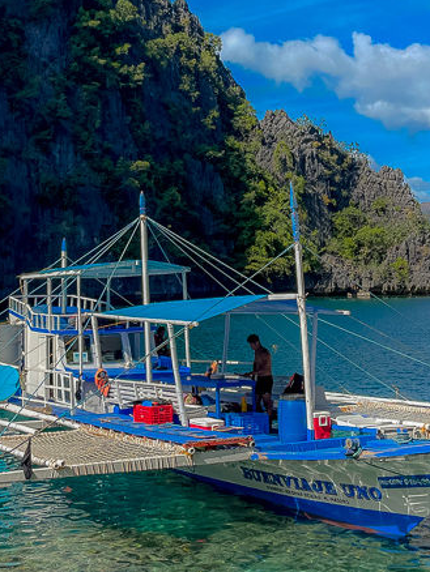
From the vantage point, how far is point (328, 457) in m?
14.1

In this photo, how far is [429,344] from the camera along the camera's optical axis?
50.4 meters

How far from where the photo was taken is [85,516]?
16.0m

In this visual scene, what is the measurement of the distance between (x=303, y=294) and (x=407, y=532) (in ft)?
13.5

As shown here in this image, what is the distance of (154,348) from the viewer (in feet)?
68.5

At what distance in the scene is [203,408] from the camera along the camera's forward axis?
1693 centimetres

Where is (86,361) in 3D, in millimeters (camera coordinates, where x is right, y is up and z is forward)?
(-3096, -1779, 20350)

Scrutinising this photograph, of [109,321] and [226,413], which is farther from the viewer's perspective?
[109,321]

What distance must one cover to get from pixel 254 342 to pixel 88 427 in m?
3.67

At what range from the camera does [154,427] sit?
1543 centimetres

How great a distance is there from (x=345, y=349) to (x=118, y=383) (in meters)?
30.3

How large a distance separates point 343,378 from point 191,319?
67.4ft

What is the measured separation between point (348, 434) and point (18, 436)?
5823mm

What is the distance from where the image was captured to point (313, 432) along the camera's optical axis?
1489cm

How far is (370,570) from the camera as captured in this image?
13161 millimetres

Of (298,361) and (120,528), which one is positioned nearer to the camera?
(120,528)

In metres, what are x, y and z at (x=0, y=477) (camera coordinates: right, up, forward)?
(-2.88, -2.54, 11.45)

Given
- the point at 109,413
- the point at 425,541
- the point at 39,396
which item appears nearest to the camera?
the point at 425,541

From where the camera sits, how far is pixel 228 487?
17027 millimetres

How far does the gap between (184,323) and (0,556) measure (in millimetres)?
4816

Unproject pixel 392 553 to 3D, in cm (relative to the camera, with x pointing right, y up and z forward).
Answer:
(272, -408, 1397)

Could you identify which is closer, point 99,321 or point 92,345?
point 92,345

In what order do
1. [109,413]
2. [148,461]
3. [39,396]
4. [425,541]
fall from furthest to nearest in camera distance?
[39,396]
[109,413]
[425,541]
[148,461]
